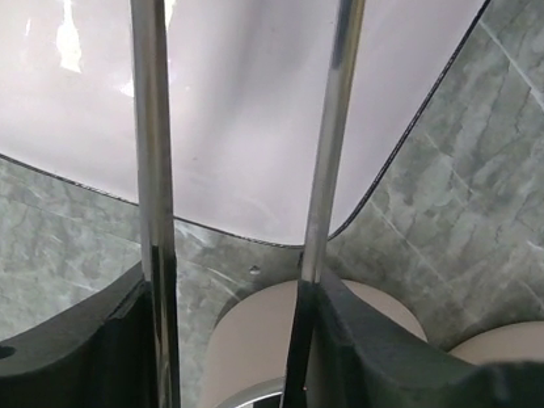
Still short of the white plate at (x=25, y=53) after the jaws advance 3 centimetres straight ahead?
yes

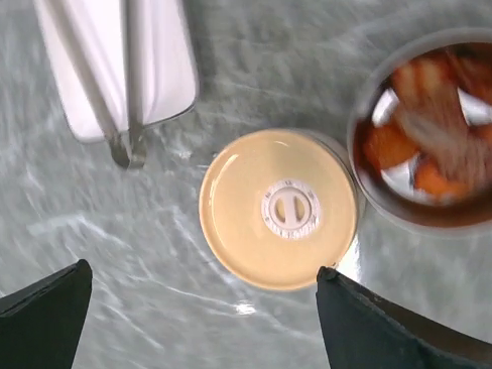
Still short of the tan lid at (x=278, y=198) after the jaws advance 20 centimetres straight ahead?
no

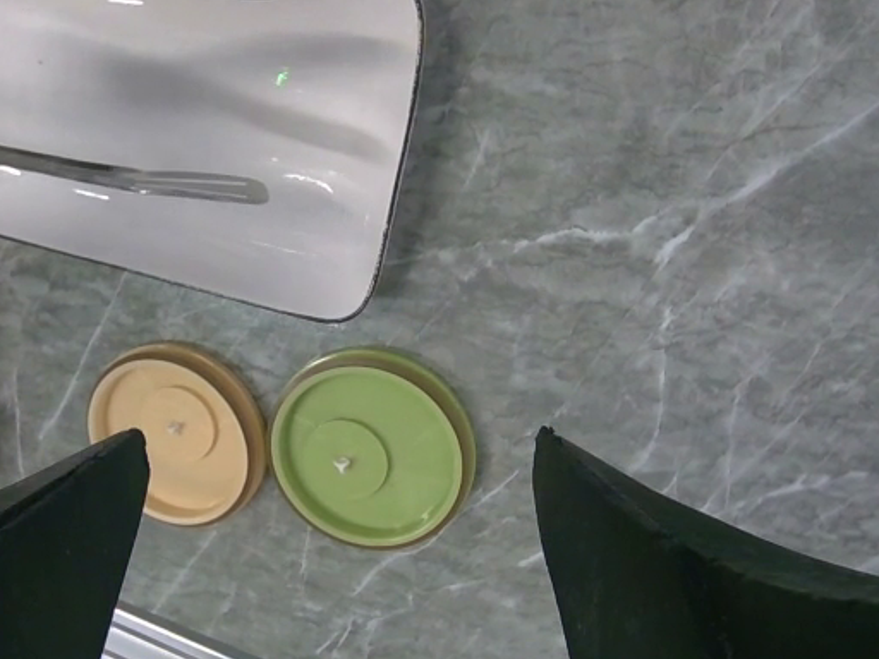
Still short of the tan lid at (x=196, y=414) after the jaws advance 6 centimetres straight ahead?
yes

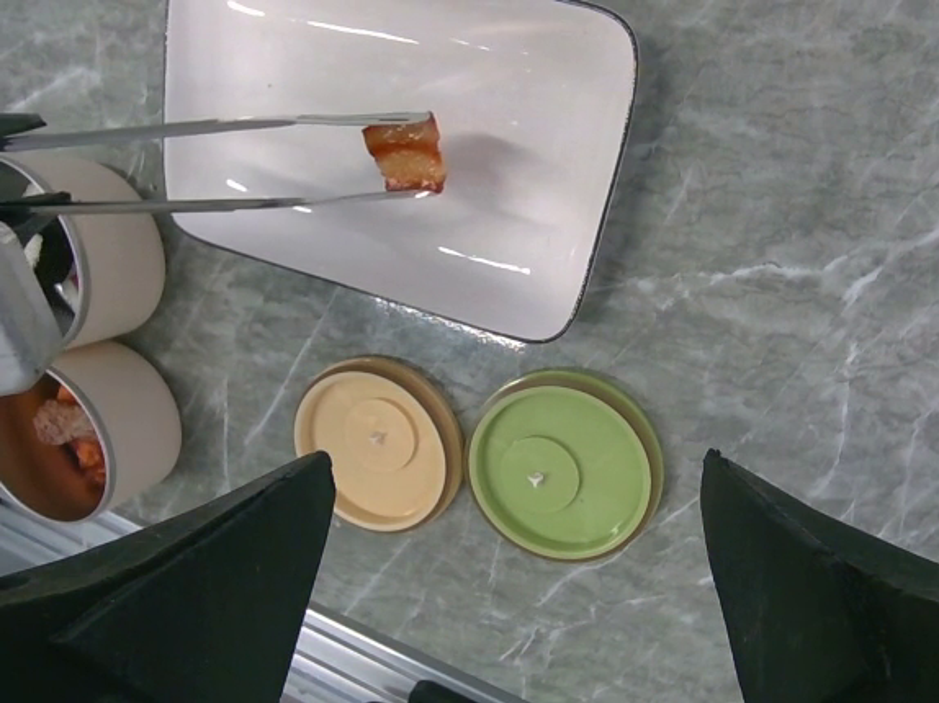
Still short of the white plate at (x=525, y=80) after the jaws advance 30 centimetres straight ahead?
no

